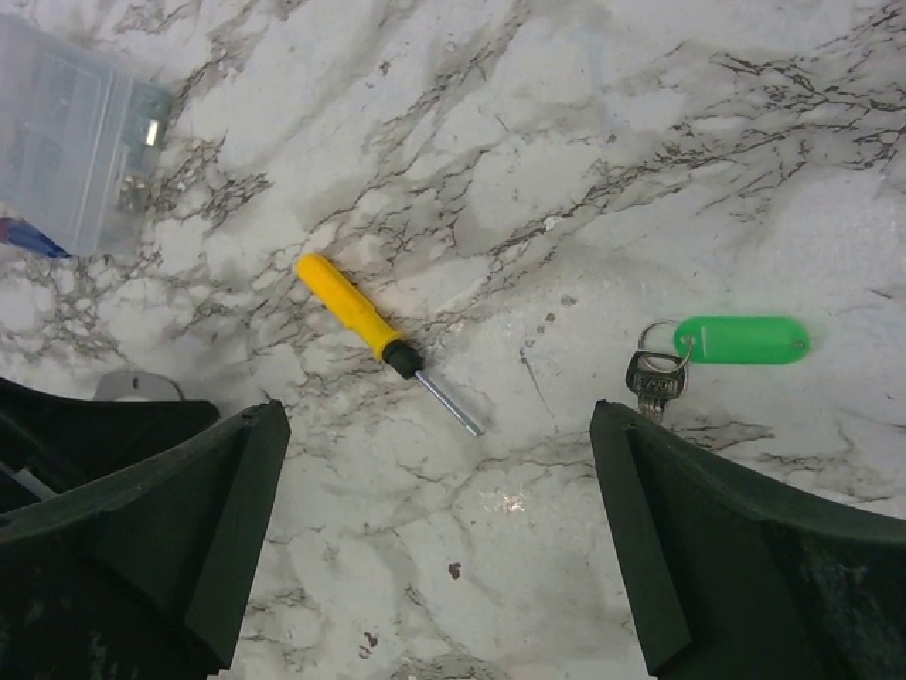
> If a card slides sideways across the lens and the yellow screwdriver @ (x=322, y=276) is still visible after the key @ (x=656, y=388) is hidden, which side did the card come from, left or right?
Right
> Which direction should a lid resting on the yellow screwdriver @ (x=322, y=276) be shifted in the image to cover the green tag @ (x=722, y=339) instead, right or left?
Right
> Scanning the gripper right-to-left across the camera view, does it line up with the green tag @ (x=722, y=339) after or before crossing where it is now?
Before
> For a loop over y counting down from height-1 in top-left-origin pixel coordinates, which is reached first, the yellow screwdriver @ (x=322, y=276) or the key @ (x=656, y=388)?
The key
